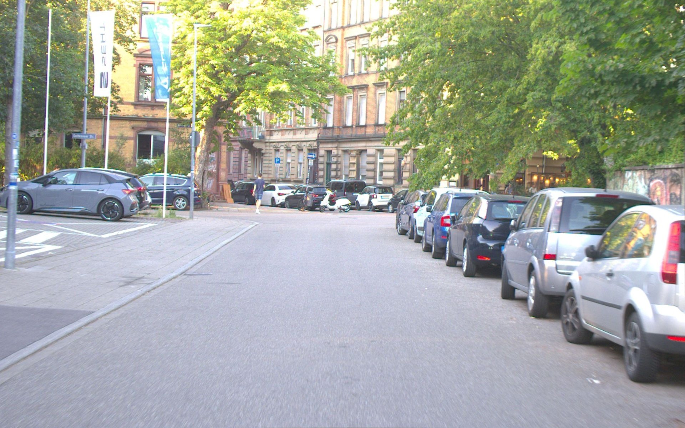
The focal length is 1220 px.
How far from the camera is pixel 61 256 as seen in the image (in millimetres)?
21688

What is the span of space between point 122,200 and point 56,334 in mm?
26439

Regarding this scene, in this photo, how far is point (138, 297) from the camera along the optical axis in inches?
639

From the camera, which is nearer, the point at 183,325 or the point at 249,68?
the point at 183,325

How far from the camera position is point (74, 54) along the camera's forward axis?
46514 millimetres

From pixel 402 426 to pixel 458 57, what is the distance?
2643 centimetres

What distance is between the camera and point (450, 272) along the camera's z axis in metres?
22.5

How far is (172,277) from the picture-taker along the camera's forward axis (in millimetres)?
19636

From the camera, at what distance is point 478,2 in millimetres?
32837

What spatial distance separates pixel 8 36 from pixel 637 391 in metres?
37.2

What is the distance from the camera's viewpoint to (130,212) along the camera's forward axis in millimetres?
37933

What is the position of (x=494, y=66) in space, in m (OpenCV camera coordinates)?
(4.31, -3.99, 34.20)

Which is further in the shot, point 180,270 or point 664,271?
point 180,270

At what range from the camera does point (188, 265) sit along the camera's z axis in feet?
73.2

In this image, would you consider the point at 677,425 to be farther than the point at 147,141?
No

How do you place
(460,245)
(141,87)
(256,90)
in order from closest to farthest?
(460,245)
(256,90)
(141,87)

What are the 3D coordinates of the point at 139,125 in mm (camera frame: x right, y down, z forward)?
(-11222, -4693, 68353)

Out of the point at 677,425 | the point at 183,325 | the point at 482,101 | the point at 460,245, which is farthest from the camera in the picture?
the point at 482,101

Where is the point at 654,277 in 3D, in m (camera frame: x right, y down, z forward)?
(2.52, 0.54, 9.80)

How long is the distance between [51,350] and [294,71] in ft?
151

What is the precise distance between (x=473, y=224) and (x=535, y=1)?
11.4m

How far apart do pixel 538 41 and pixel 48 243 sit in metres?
14.3

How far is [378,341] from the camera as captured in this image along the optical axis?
39.0 ft
